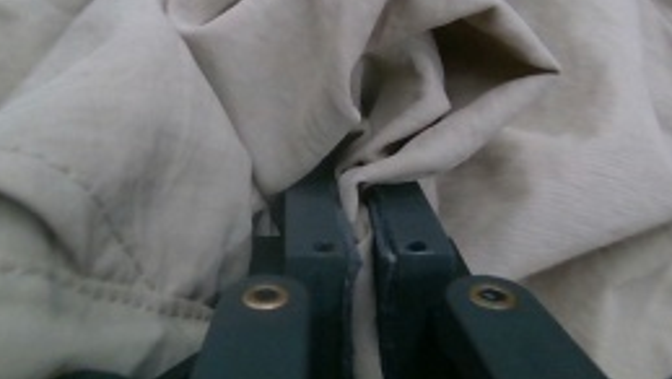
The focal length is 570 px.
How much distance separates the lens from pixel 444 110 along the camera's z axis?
10.3cm

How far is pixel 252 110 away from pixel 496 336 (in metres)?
0.053

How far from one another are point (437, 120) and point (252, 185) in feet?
0.116

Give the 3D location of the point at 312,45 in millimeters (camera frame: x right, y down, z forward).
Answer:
(-4, -24, 95)

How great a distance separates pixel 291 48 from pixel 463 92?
0.120 feet

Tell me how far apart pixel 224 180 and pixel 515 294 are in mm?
47

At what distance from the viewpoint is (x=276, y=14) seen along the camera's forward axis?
0.310ft

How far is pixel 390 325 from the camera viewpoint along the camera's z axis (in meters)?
0.077

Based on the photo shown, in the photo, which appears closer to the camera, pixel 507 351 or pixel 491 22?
pixel 507 351

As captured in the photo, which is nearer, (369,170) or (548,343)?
(548,343)

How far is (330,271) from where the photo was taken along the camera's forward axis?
78 millimetres

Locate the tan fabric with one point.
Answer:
(128, 94)

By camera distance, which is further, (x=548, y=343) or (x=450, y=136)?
(x=450, y=136)

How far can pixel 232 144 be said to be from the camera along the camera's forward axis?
9.3 centimetres

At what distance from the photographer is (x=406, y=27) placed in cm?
9.7

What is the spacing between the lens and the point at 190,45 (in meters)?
0.094

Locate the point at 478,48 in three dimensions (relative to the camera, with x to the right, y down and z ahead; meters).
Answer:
(0.028, -0.028, 0.113)

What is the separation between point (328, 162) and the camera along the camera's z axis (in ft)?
0.334
